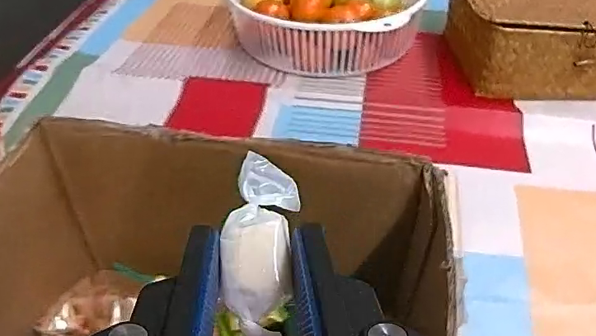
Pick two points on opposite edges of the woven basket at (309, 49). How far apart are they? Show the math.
True size ~ 21.3 cm
Edges: (230, 10), (421, 10)
Size in the image = 421 - 230 = 191 px
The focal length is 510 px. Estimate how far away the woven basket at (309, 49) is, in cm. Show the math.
Depth = focal length * true size / size in the image = 510 * 21.3 / 191 = 56.9 cm
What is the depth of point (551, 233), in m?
0.365
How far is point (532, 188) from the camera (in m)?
0.406
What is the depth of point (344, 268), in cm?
29.8
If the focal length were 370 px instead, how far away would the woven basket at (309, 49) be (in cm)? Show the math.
Depth = focal length * true size / size in the image = 370 * 21.3 / 191 = 41.3 cm
